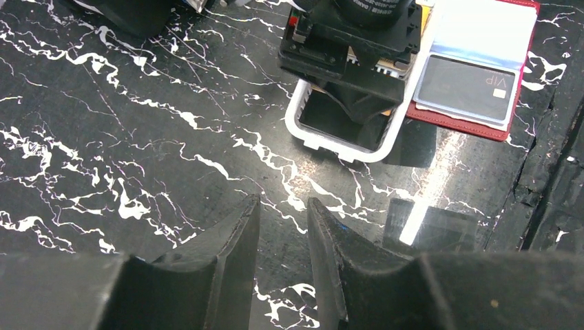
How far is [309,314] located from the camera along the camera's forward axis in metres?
0.299

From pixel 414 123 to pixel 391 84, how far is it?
0.351 feet

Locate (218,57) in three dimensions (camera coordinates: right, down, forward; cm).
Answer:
(-8.4, -13.6, 36.5)

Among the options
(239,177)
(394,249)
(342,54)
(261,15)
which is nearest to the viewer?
(342,54)

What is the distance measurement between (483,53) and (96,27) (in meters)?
0.480

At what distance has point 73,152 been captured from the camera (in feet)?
1.217

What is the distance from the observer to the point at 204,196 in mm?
336

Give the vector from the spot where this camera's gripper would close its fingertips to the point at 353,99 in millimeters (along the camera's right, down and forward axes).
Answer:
(61, -78, 112)

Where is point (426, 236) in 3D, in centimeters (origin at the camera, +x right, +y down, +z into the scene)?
(14.0, 6.9, 29.5)

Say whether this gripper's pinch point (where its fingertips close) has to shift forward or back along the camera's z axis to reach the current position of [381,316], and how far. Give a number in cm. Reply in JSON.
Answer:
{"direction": "back", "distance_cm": 10.4}

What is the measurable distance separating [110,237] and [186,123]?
16.0 cm

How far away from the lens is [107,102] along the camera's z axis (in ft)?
1.236

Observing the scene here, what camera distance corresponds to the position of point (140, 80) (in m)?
0.375

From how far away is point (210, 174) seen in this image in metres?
0.340

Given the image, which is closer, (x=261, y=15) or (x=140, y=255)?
(x=140, y=255)

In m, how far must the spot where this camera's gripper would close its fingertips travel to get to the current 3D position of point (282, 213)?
0.173

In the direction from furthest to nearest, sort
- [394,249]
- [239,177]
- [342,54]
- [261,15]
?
1. [261,15]
2. [239,177]
3. [394,249]
4. [342,54]

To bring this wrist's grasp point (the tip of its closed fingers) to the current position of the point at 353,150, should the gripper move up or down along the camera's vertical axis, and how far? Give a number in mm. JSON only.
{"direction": "up", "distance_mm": 34}

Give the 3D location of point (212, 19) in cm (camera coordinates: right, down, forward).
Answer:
(-9.4, -18.9, 37.5)

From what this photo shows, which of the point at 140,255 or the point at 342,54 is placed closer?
the point at 342,54

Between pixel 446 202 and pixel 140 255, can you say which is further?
pixel 140 255

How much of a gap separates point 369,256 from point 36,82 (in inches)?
19.85

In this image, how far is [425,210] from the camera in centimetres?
30.0

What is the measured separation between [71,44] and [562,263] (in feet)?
1.718

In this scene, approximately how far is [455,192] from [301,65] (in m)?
0.206

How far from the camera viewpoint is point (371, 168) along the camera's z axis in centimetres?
31.5

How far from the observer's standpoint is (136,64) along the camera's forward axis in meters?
0.380
